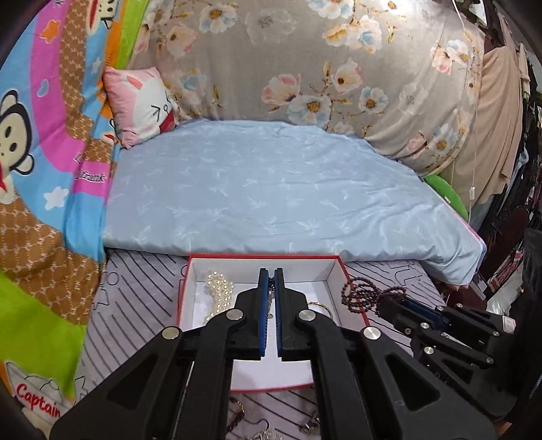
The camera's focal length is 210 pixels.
Compute the norm of the vector from the spot at (223, 297) to the spot at (118, 90). Measure in millimetres. Digits only.
790
How far from the camera would you say the spot at (239, 318) is in millimetres? Digits only.
76
Measure the straight-line distance from the spot at (239, 318) to the spot at (425, 171). Measure in millimetres. Digits only.
1338
the depth at the spot at (118, 90) in millimetres? Digits only.
493
